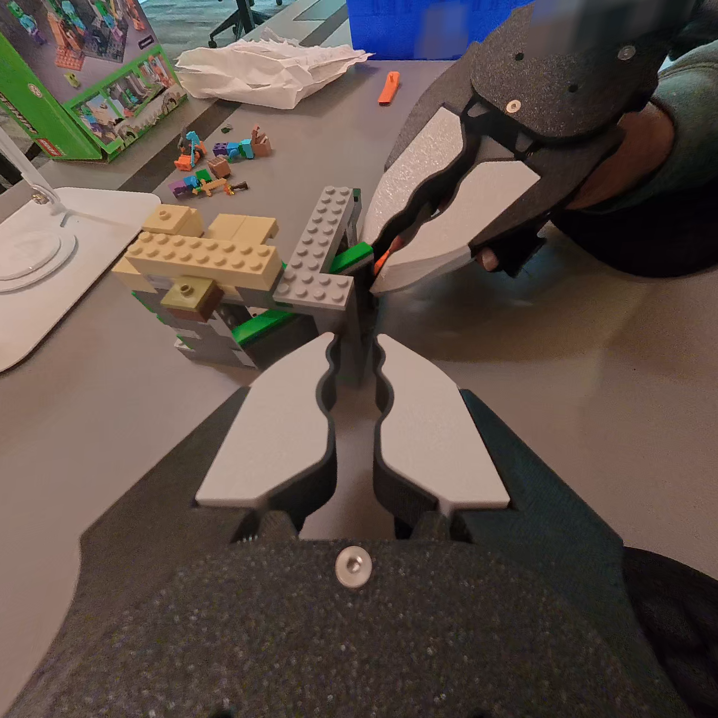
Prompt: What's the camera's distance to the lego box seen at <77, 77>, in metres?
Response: Roughly 0.335 m

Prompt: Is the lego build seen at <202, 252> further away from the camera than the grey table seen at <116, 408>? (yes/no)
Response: No

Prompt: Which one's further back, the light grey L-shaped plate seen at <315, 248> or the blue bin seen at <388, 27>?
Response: The blue bin

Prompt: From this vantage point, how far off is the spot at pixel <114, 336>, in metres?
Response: Roughly 0.234 m

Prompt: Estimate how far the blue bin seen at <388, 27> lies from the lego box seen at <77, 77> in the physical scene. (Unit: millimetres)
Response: Roughly 413 mm

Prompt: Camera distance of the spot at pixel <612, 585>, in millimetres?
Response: Roughly 51 mm

